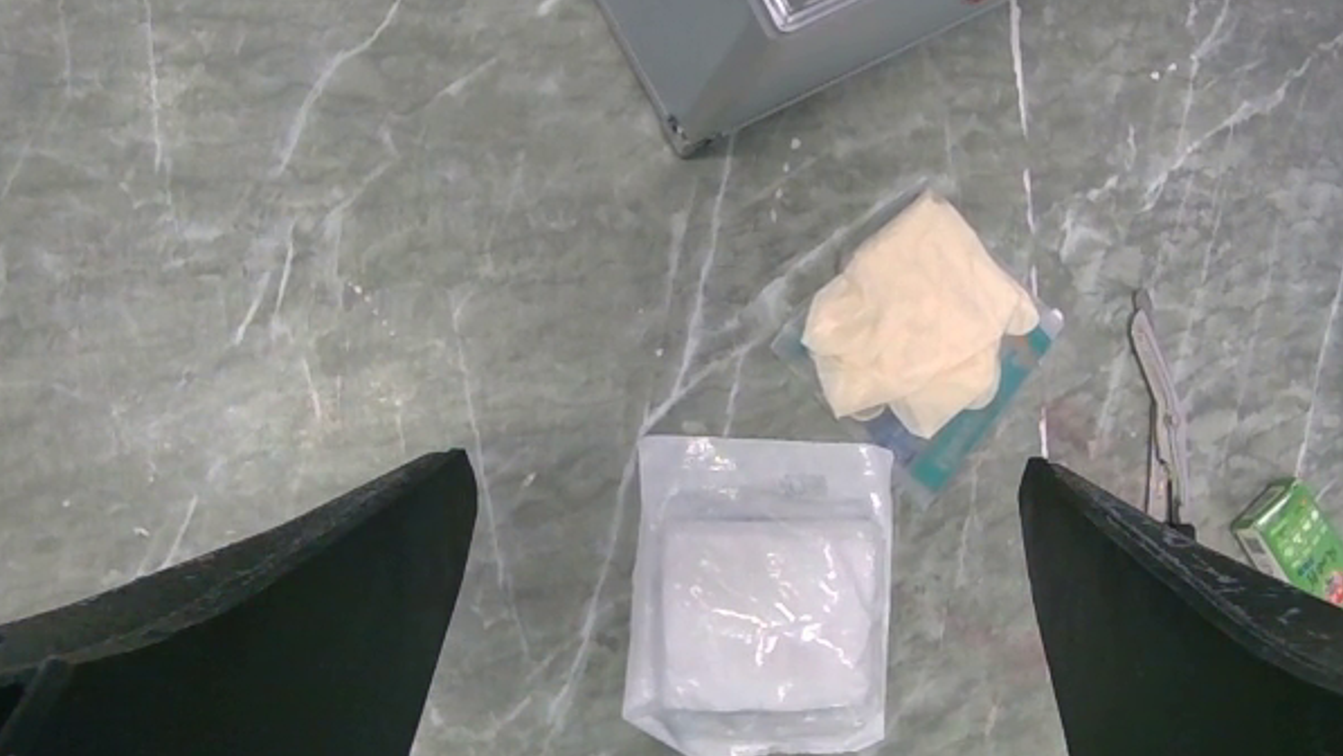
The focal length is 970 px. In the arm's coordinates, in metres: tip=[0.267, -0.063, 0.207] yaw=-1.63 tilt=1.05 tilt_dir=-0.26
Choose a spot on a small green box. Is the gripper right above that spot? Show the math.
Small green box: at (1292, 541)
Spot straight below the gripper: (578, 487)
Error right in the picture ≈ 0.292 m
Error up in the picture ≈ -0.020 m
Picture right, in the arm's axes = (cos(yaw), sin(yaw)) = (cos(-1.63), sin(-1.63)) = (-0.059, -0.998)
Picture up, in the arm's axes = (-sin(yaw), cos(yaw)) = (0.998, -0.059)
Move = error right × picture right + error up × picture up = 0.292 × (-0.059, -0.998) + (-0.020) × (0.998, -0.059) = (-0.037, -0.290) m
Target = tip + move = (0.267, -0.063) + (-0.037, -0.290) = (0.230, -0.353) m
Length of the move = √((-0.037)² + (-0.290)²) = 0.292 m
Lined up (within 0.02 m)? 0.292 ≥ 0.02, so no
